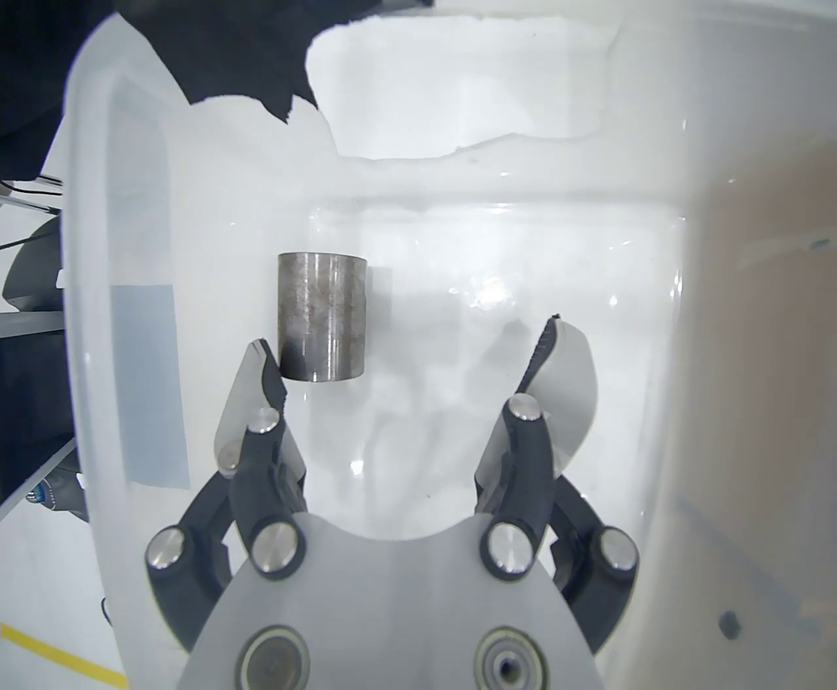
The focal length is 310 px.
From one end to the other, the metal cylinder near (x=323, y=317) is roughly five centimetres.
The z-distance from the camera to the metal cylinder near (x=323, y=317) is twelve centimetres.
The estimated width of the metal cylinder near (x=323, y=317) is three centimetres.
